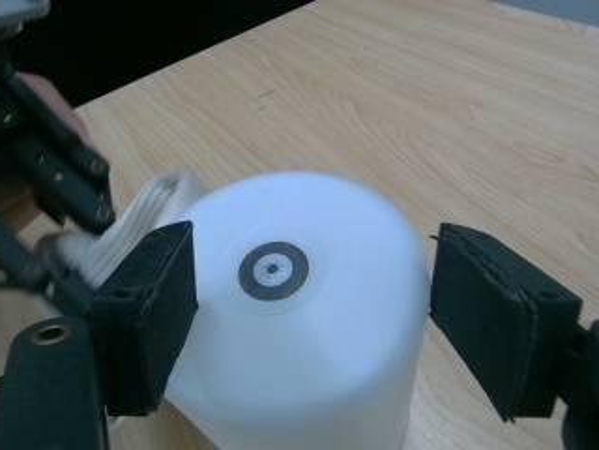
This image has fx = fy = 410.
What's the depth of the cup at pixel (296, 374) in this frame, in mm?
92mm
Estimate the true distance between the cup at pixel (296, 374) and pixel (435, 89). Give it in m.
0.34m
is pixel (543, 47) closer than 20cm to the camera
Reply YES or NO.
NO
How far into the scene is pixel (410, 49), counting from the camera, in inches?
16in
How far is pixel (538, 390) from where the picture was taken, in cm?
7cm
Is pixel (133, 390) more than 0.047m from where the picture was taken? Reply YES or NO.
YES
